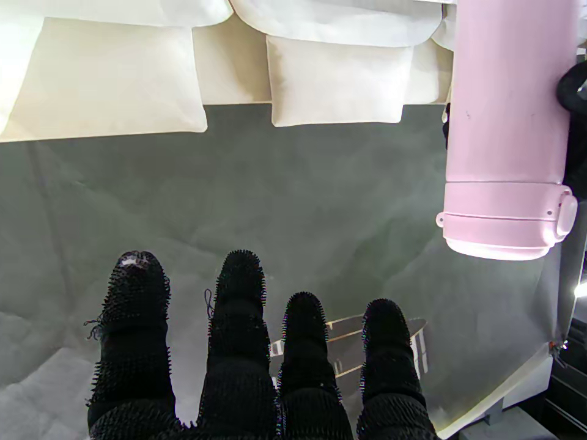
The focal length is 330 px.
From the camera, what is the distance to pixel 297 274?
2.243ft

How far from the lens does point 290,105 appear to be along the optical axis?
611mm

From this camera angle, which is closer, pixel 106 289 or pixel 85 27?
pixel 85 27

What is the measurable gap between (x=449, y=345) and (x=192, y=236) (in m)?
0.82

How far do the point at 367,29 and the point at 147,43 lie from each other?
15.27 inches

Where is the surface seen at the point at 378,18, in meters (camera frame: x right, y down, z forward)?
(0.159, -0.377, 0.621)

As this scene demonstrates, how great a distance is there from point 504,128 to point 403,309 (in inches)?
29.19

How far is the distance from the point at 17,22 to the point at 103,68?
0.311 feet

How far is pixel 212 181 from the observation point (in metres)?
0.56

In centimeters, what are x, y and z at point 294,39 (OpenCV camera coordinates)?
(0.2, -31.5, 58.5)

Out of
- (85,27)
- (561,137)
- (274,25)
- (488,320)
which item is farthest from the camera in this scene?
(488,320)

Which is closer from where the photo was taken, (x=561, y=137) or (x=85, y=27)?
(x=561, y=137)

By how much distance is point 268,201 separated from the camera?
2.050ft

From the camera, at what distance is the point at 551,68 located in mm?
174

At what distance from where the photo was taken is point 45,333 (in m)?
0.47

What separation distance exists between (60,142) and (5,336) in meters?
0.27

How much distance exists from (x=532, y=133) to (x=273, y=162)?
47.3 centimetres

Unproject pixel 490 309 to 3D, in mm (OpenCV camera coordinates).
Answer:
(637, 290, 1053)

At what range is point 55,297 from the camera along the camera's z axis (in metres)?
0.47

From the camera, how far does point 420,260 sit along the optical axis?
0.86m

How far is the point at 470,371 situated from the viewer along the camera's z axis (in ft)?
3.38

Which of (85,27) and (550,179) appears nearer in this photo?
(550,179)

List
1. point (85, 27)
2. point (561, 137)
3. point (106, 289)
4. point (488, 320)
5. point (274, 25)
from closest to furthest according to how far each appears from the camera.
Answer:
point (561, 137) < point (85, 27) < point (106, 289) < point (274, 25) < point (488, 320)
